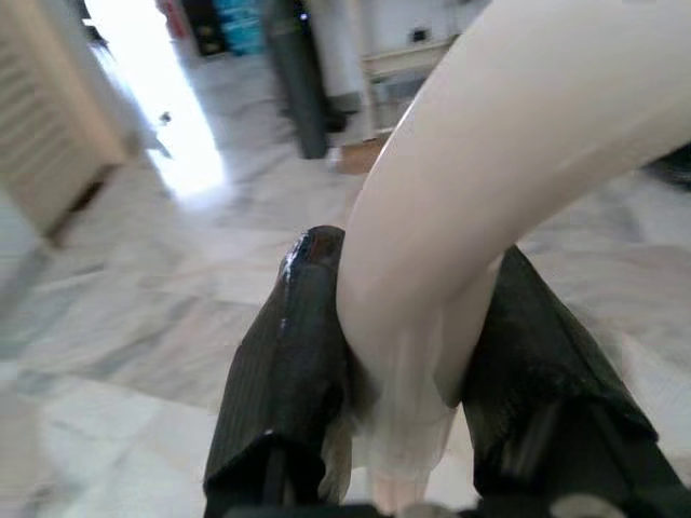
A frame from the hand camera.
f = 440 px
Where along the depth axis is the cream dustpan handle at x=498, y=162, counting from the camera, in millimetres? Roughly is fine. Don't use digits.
Sixty-three millimetres.
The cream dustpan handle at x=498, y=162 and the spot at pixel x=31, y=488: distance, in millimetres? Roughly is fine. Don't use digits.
One thousand one hundred seventy-five millimetres.
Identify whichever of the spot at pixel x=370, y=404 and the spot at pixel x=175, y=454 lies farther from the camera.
The spot at pixel x=175, y=454.
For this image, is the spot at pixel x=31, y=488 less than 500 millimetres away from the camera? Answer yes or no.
No.
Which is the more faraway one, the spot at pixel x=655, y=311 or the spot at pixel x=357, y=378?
The spot at pixel x=655, y=311.
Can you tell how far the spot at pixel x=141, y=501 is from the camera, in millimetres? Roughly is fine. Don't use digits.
Eight hundred thirty-two millimetres.
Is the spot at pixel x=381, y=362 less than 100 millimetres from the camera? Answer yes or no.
Yes.
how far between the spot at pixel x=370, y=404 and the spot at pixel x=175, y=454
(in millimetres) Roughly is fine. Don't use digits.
Nine hundred seventy millimetres.
